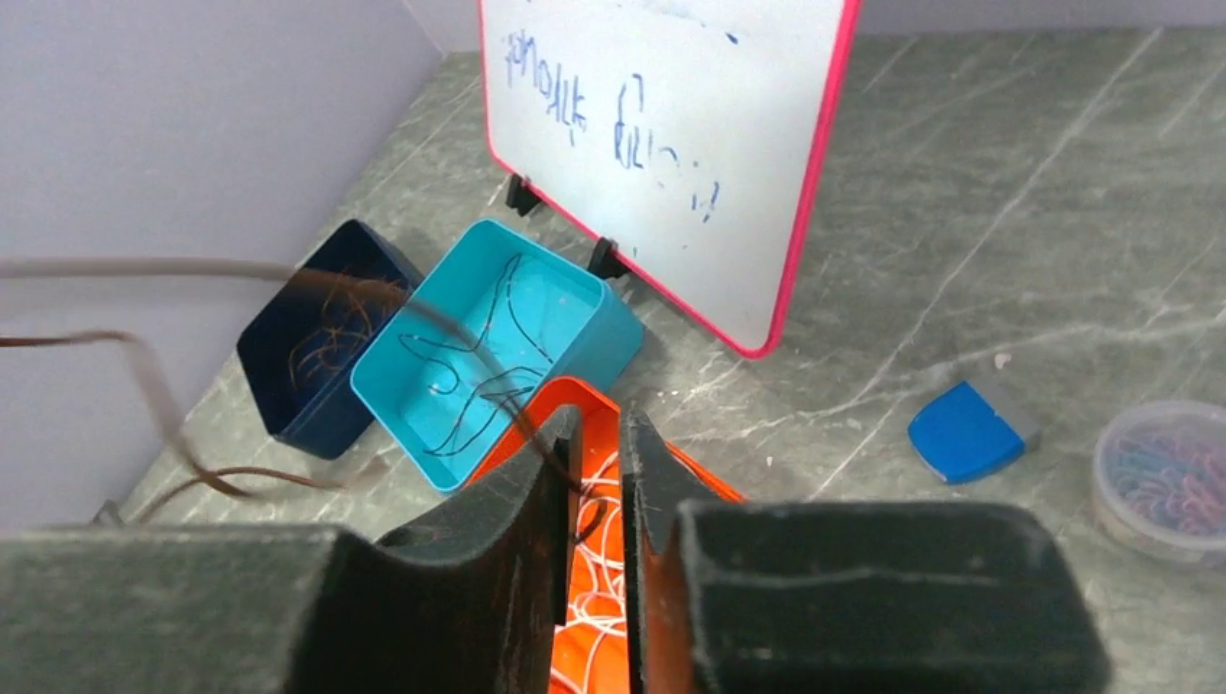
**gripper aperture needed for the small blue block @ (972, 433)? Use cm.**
I'd put it at 5.3 centimeters.

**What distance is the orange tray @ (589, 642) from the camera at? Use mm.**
I'd say 377 millimeters.

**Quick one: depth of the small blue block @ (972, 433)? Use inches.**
Looks like 12.5 inches.

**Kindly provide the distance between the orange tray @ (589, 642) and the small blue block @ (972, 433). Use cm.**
Approximately 24.7 centimeters.

